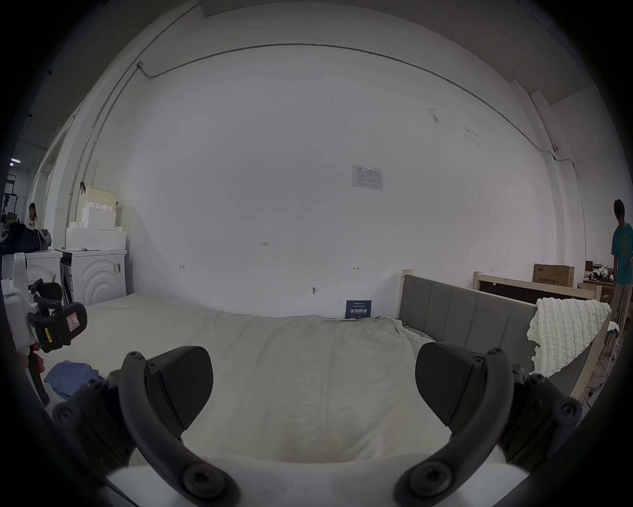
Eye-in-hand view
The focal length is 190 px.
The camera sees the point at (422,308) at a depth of 859 mm.
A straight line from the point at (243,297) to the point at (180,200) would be 883 mm long.
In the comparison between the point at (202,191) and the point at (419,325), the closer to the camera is the point at (419,325).
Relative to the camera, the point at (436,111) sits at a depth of 1239 mm.
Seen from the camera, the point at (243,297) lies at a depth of 1174 mm.
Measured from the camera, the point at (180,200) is 1138 mm away.
